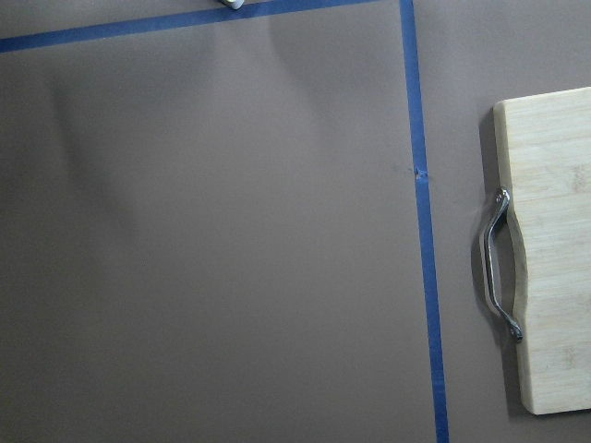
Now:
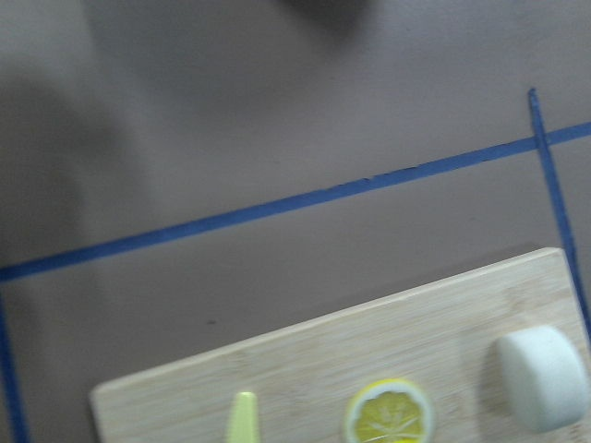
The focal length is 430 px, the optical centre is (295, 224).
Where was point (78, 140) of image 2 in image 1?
out of view
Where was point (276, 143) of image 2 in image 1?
out of view
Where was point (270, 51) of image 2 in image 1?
out of view
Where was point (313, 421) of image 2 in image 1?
out of view
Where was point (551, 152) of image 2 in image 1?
out of view
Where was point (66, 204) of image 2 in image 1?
out of view
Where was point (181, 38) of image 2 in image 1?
out of view
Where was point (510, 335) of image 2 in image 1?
out of view
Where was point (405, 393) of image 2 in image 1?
out of view
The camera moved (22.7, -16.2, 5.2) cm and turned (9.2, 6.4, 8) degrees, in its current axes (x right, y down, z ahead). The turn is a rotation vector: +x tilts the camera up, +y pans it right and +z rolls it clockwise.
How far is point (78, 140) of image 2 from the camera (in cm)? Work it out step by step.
Match in image 1: out of view, so can't triangulate
Depth by eye ≈ 29.8 cm
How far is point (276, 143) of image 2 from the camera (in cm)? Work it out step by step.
Match in image 1: out of view, so can't triangulate
Depth by eye ≈ 30.8 cm
